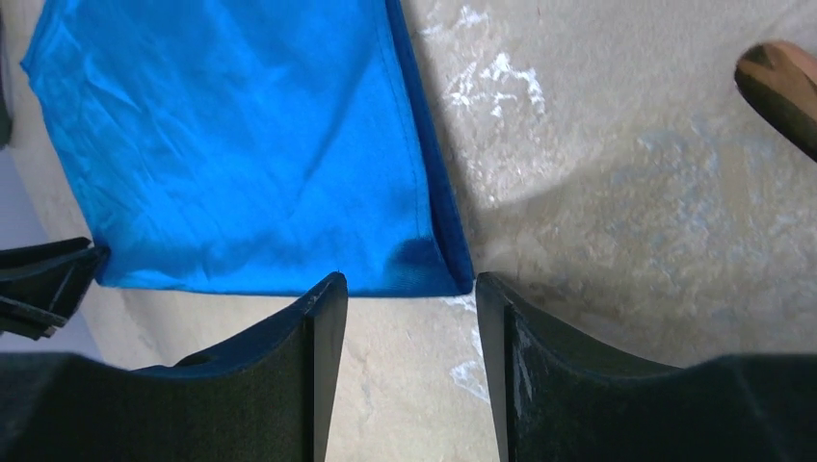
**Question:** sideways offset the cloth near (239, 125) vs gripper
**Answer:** The horizontal offset in the image from the tool tip to the cloth near (239, 125) is 92 millimetres to the left.

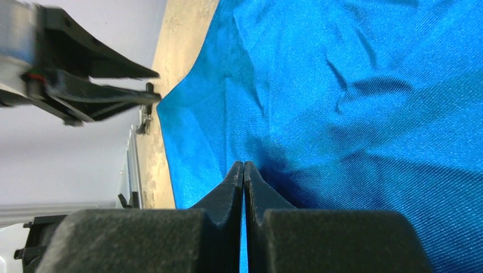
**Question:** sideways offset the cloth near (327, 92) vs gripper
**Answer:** The horizontal offset in the image from the tool tip to the cloth near (327, 92) is 40 millimetres to the right.

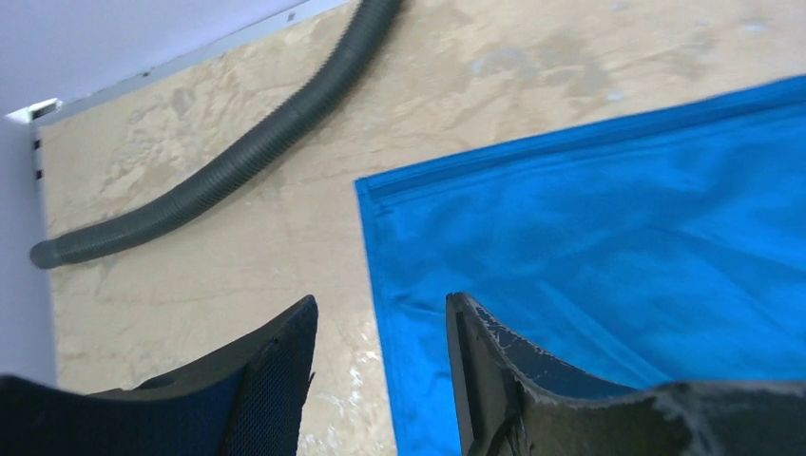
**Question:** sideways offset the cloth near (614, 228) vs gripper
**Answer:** The horizontal offset in the image from the tool tip to the cloth near (614, 228) is 121 millimetres to the right.

